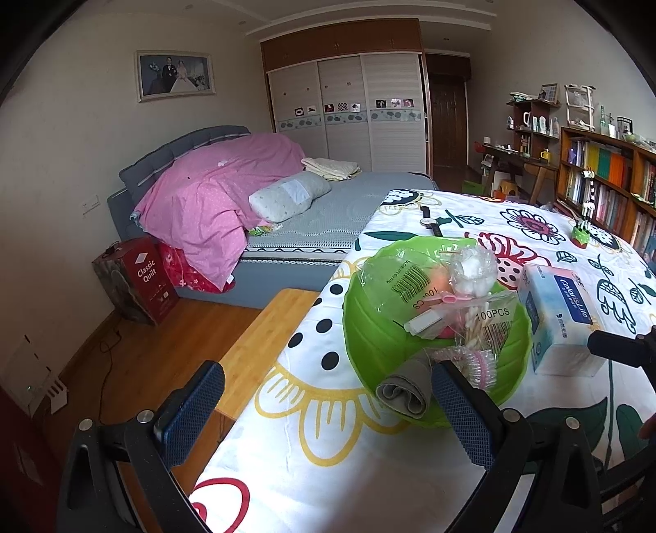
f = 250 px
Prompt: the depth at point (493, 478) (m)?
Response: about 0.041 m

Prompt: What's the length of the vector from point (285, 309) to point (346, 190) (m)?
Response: about 1.222 m

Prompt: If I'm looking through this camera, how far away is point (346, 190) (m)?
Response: about 1.805 m

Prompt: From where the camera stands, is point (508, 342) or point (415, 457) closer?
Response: point (415, 457)

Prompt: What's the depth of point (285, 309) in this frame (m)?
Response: about 0.948 m

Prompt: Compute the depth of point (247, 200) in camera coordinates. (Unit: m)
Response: about 1.284 m

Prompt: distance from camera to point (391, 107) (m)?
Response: about 2.723 m

